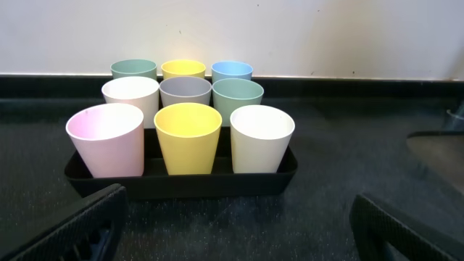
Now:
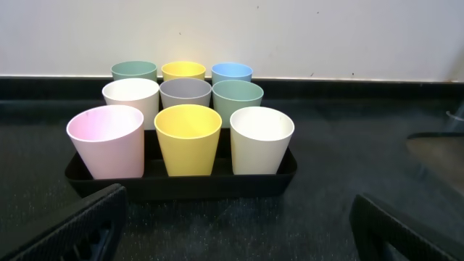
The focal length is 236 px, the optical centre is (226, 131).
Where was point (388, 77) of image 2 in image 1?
[388, 76]
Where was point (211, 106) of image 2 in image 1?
[211, 104]
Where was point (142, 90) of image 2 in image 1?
[142, 88]
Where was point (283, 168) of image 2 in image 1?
[284, 167]
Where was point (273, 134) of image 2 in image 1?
[273, 133]
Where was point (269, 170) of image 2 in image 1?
[269, 169]
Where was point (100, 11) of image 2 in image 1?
[99, 9]
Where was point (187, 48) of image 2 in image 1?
[187, 46]
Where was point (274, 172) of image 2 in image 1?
[274, 171]
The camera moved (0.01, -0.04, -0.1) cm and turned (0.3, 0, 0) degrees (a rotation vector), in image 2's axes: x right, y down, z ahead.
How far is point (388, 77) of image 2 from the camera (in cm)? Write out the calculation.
Same point in image 1: (388, 76)
Lens distortion: small
With the camera's turn undone = (388, 76) rotated by (-0.3, 0, 0) degrees = (388, 77)
Parallax in x = 388 - 388 = 0 px, too small to triangulate
Depth ≈ 54.9 cm
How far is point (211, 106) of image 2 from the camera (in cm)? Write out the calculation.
Same point in image 1: (211, 104)
Lens distortion: small
With the camera's turn undone = (211, 104) rotated by (-0.3, 0, 0) degrees = (211, 105)
Parallax in y = 105 - 106 = -1 px, too small to triangulate
Depth ≈ 36.6 cm
